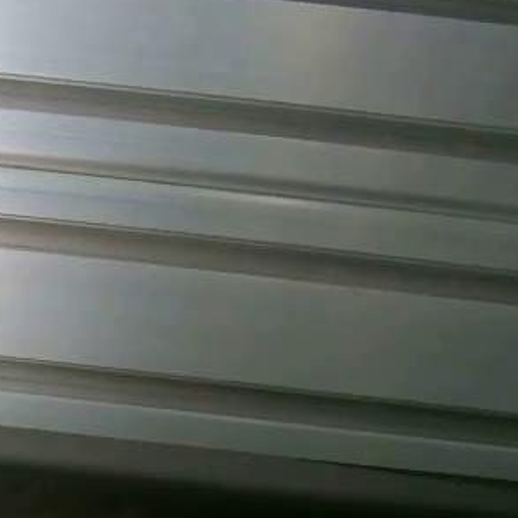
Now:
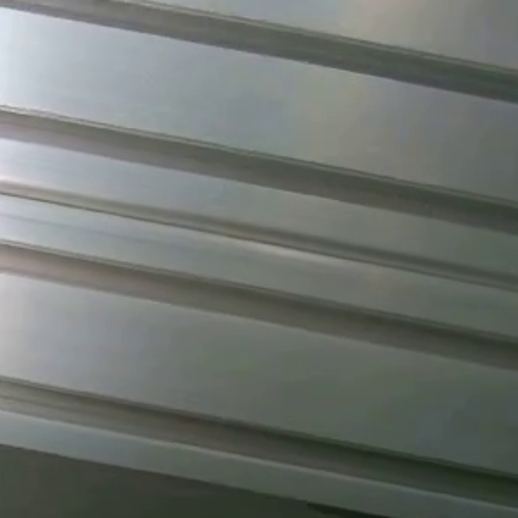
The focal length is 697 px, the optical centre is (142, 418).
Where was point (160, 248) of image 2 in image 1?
[141, 207]
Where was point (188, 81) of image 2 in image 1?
[156, 26]
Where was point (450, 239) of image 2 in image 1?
[448, 174]
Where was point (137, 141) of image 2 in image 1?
[107, 94]
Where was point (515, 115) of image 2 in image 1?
[504, 37]
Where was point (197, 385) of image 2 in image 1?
[193, 351]
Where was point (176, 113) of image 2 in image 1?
[146, 61]
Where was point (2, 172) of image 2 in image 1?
out of view
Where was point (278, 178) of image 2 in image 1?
[261, 122]
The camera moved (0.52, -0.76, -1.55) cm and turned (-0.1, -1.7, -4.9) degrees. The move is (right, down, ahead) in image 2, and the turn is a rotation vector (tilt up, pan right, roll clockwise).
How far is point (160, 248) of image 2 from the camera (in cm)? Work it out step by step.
In image 1: (141, 207)
Lens distortion: small
Corrected for the turn = (141, 207) rotated by (0.1, 1.7, 4.9) degrees = (180, 207)
Shift in y = 207 - 248 = -41 px
Pixels from centre = 207 - 418 = -211 px
Depth = (focal length × move down - pixels from centre × move ahead) / shift = (697 × (-0.76) - (-211) × (-1.55)) / (-41) = (-529.72 - 327.05) / (-41) = -856.77 / (-41) = 20.9 cm
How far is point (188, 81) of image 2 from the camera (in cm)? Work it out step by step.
In image 1: (156, 26)
Lens distortion: small
Corrected for the turn = (156, 26) rotated by (0.1, 1.7, 4.9) degrees = (210, 27)
Shift in y = 27 - 81 = -54 px
Pixels from centre = 27 - 418 = -391 px
Depth = (focal length × move down - pixels from centre × move ahead) / shift = (697 × (-0.76) - (-391) × (-1.55)) / (-54) = (-529.72 - 606.05) / (-54) = -1135.77 / (-54) = 21.0 cm
